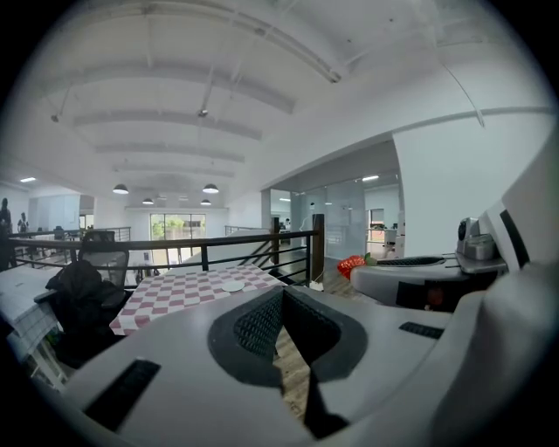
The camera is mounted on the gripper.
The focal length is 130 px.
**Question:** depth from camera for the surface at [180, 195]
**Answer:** 5.19 m

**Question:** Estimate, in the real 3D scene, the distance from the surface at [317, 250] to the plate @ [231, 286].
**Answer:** 1.55 m

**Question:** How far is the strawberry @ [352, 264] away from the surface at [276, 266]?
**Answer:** 1.54 m

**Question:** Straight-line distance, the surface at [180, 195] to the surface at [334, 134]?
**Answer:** 6.49 m

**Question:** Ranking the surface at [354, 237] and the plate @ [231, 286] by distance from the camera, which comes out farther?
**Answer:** The surface at [354, 237]

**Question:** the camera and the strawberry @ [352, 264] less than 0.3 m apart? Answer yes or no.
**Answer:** Yes

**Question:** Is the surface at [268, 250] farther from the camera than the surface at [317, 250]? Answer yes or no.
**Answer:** Yes

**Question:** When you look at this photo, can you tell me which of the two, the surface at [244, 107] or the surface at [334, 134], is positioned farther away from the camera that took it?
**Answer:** The surface at [244, 107]

